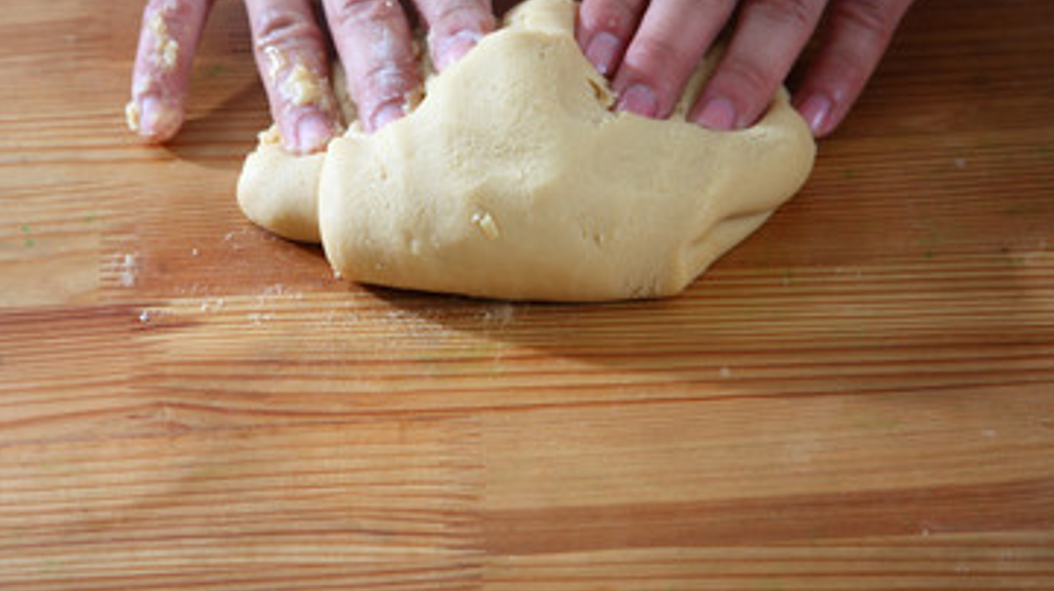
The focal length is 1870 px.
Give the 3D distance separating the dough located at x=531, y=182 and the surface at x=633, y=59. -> Somewhere around 71 mm.
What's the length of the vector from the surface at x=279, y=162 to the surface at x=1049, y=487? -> About 290 mm apart.
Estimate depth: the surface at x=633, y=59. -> About 682 mm from the camera.
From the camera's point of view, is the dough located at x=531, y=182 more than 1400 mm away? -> no
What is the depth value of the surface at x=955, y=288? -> Depth: 675 mm.
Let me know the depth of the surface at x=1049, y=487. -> That's 628 mm.
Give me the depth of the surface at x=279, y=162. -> It's about 691 mm away.
